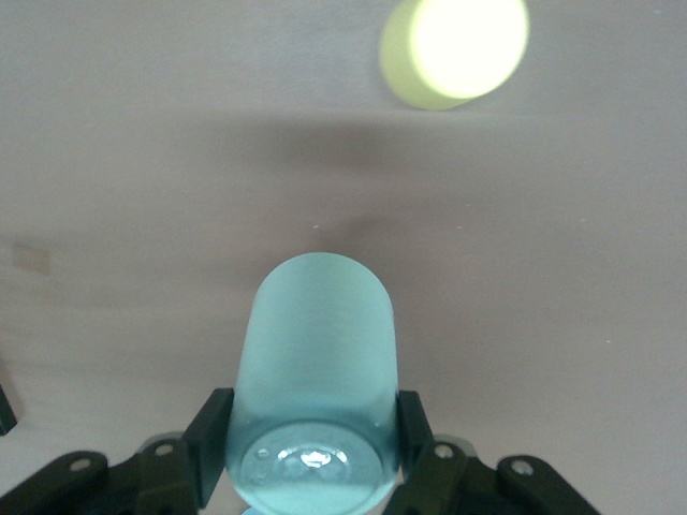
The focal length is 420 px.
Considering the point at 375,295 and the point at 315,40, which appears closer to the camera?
the point at 375,295

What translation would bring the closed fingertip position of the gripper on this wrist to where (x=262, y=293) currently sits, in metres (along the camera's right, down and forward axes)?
(-0.028, -0.044, 0.027)

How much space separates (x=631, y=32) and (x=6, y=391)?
59.2 cm

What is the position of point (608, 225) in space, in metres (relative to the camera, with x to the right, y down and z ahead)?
(0.202, -0.026, 0.318)

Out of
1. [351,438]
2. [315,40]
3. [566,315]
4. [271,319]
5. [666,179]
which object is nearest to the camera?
[351,438]

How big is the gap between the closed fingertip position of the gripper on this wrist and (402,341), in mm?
207

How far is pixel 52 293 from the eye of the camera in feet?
1.152

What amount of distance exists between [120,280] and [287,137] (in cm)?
18.6

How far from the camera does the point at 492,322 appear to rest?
1.155 ft

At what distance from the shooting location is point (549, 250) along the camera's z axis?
32.7 cm

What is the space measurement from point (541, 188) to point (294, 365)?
9.93 inches

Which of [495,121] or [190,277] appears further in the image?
[190,277]

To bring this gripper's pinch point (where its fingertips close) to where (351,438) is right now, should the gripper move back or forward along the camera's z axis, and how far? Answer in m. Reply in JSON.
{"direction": "back", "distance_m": 0.040}

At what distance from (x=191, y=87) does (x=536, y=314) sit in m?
0.321

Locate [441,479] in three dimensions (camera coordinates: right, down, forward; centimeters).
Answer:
(2.4, 5.4, 10.2)

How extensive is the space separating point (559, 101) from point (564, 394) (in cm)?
25.8

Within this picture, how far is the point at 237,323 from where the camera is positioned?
0.358m

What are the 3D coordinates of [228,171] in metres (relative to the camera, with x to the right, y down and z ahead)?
(-0.088, -0.065, 0.308)

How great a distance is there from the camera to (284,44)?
0.275 metres

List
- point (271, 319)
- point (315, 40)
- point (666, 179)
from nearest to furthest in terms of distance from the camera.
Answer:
point (271, 319)
point (315, 40)
point (666, 179)

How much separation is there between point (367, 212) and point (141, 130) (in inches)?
6.91

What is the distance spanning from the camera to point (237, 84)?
0.285m

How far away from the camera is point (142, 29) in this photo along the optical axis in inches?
10.76

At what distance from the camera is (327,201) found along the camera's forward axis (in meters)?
0.315

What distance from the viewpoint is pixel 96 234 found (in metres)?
0.330

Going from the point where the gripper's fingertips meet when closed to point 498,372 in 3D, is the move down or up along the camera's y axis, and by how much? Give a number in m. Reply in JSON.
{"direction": "down", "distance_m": 0.043}
